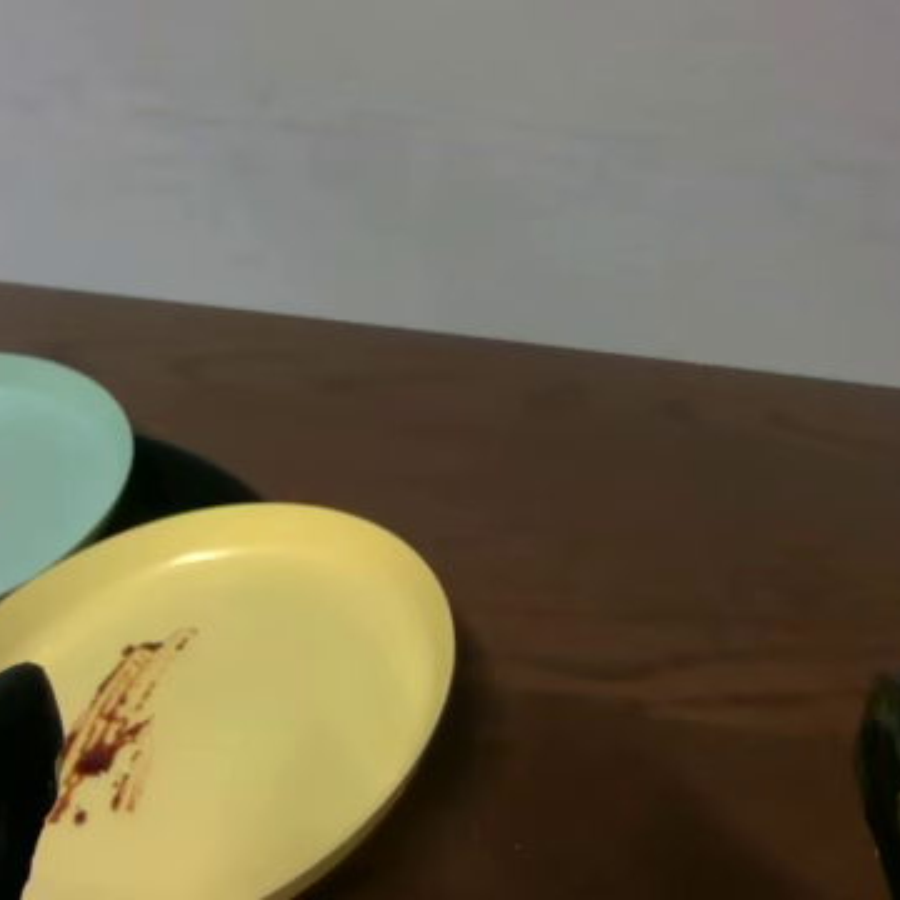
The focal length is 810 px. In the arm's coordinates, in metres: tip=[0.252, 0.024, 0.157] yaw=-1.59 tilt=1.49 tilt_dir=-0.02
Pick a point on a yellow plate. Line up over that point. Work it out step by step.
Yellow plate: pixel (218, 688)
Spot straight below the gripper: below the picture
Error right in the picture ≈ -0.076 m
Error up in the picture ≈ 0.139 m
Picture right, in the arm's axes = (cos(yaw), sin(yaw)) = (cos(-1.59), sin(-1.59)) = (-0.019, -1.000)
Picture up, in the arm's axes = (-sin(yaw), cos(yaw)) = (1.000, -0.019)
Move = error right * picture right + error up * picture up = -0.076 * (-0.019, -1.000) + 0.139 * (1.000, -0.019) = (0.140, 0.073) m
New position = tip + move = (0.252, 0.024) + (0.140, 0.073) = (0.392, 0.097) m
Length of the move = sqrt(0.140^2 + 0.073^2) = 0.158 m
Lined up to begin with (within 0.02 m)? 0.158 >= 0.02, so no
